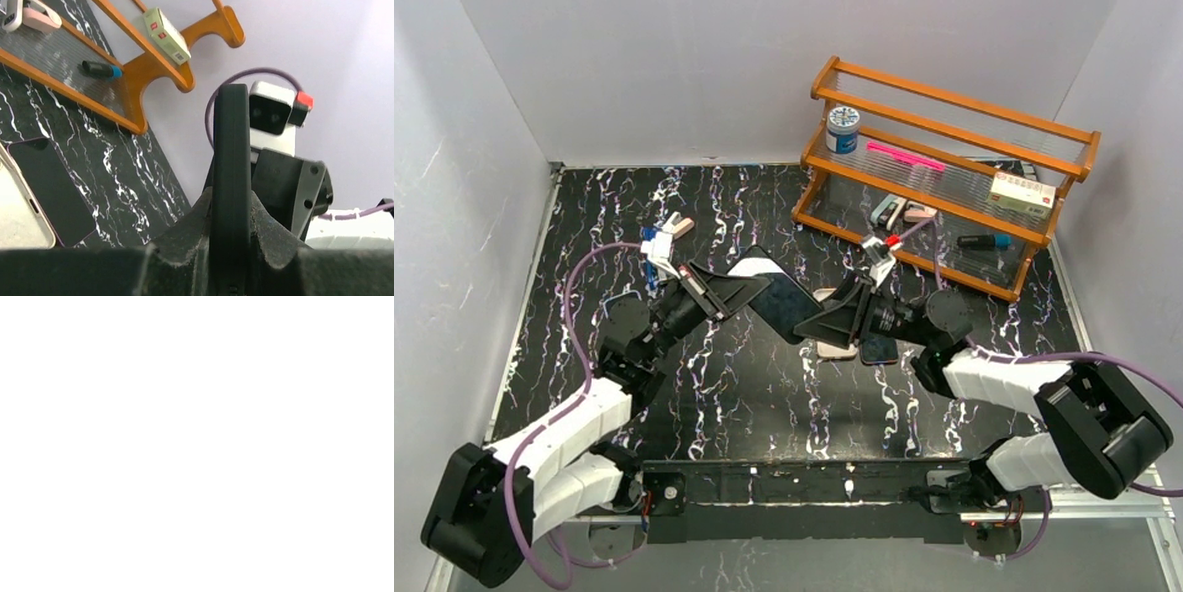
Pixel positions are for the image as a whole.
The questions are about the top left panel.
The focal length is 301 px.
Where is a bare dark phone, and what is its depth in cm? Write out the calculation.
Pixel: (52, 191)
Edges: (28, 140), (80, 240)
Size in pixels = sqrt((80 - 28)**2 + (240 - 140)**2) = 113 px
Real size ~ 14.6 cm
Distance from the camera = focal length * real size / size in pixels = 301 * 14.6 / 113 = 38.9 cm
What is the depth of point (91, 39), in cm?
66.4
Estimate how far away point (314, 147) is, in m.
0.75
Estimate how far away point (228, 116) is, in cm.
10.7
